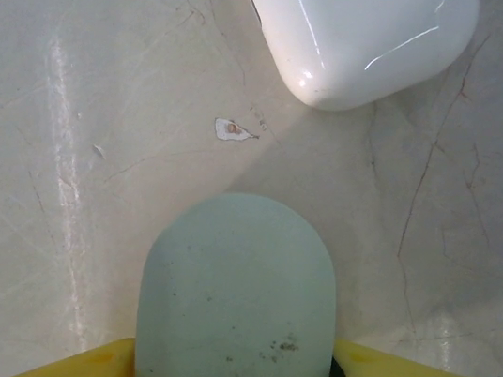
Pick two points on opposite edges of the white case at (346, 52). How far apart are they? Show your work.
Physical span ~ 4.2 cm
Endpoints: (270, 52), (462, 52)
Apparent span = 462 - 270 = 192 px
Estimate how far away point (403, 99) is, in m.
0.09
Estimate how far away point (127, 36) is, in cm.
9.5
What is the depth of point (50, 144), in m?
0.10
